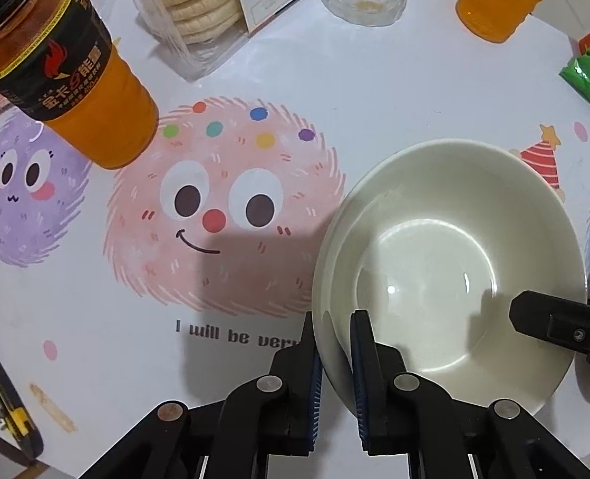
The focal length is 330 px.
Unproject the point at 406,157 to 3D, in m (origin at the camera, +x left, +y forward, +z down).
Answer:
(-0.039, 0.106, -0.029)

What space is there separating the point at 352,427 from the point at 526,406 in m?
0.131

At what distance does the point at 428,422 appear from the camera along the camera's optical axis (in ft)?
0.190

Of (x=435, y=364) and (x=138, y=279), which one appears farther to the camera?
(x=138, y=279)

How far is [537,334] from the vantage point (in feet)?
0.329

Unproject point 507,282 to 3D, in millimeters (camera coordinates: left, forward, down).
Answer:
(-103, 134, 22)

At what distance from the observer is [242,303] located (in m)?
0.208

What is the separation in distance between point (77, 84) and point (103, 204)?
10.9 cm

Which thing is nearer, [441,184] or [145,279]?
[441,184]

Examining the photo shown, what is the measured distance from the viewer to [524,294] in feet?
0.359

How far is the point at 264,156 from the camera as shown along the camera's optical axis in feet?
0.719

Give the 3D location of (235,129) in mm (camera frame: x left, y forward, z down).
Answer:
(44, 221, -78)

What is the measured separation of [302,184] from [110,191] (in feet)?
0.469

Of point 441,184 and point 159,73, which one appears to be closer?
point 441,184

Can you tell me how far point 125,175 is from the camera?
214 millimetres

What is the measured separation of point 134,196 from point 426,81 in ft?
0.807

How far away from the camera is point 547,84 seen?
0.787ft

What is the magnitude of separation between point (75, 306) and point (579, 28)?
1.915 m

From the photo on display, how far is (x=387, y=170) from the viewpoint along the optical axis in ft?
0.356

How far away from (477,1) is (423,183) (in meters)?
0.252

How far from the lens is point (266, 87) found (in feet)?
0.740
